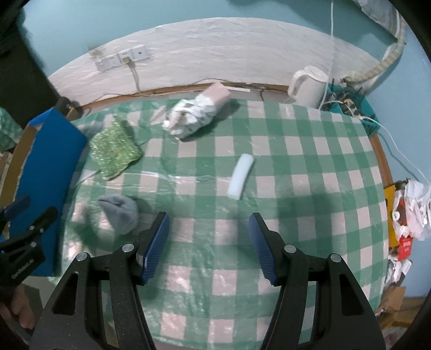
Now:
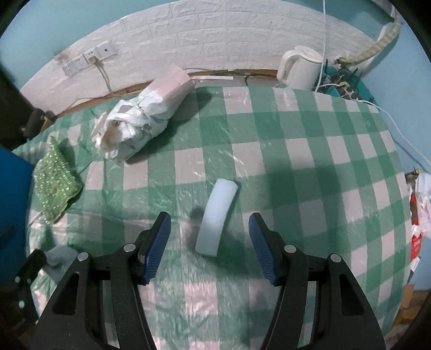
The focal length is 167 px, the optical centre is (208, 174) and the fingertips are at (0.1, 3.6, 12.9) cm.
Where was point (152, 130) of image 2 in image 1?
[204, 121]
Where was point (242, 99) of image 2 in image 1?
[259, 109]
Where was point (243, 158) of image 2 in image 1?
[258, 145]
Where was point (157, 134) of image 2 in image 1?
[205, 125]
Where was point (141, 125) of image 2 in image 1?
[199, 117]
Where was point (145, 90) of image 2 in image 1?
[200, 96]
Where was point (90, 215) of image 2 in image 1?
[148, 174]
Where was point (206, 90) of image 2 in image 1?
[236, 101]
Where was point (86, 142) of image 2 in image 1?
[145, 124]
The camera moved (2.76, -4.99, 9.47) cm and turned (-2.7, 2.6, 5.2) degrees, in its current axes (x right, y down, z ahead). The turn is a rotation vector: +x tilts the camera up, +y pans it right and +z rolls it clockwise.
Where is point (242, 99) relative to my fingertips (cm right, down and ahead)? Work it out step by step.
Match in image 1: (259, 109)
Lens distortion: small
Corrected for the turn = (259, 109) rotated by (2.7, -2.6, -5.2) degrees = (245, 97)
Parallax in x = 245 − 242 = 3 px, too small to triangulate
Depth ≈ 17.0 cm
Right of the camera ≈ 3.7 cm
Down from the camera ≈ -8.4 cm
From the fingertips = (right, down, depth) − fingertips = (3.7, -8.4, 17.0) − (0.1, 3.6, 12.9) = (3.6, -12.0, 4.1) cm
Would closing now pinch that exact spot? no
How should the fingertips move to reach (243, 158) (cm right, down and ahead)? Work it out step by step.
Match in image 1: (258, 145)
Lens distortion: too large to triangulate
Depth ≈ 16.2 cm
Right of the camera = (x − centre x) × depth ÷ focal length = (243 − 208) × 16.2 ÷ 167 = 3.4 cm
Down from the camera = (y − centre y) × depth ÷ focal length = (158 − 174) × 16.2 ÷ 167 = -1.6 cm
From the fingertips = (right, down, depth) − fingertips = (3.4, -1.6, 16.2) − (0.1, 3.6, 12.9) = (3.3, -5.2, 3.3) cm
Would closing now pinch that exact spot? no
